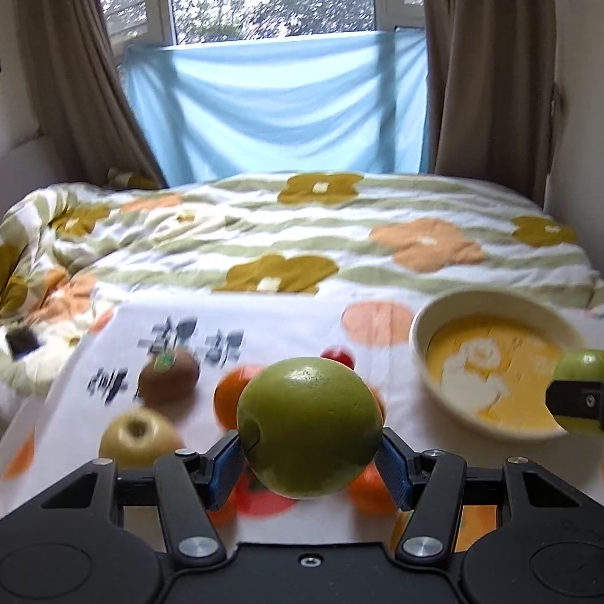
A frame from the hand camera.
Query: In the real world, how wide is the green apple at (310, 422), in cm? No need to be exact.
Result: 5
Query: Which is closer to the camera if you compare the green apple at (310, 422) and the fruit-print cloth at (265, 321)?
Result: green apple
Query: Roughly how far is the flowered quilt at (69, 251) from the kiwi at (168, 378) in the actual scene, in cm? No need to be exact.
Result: 94
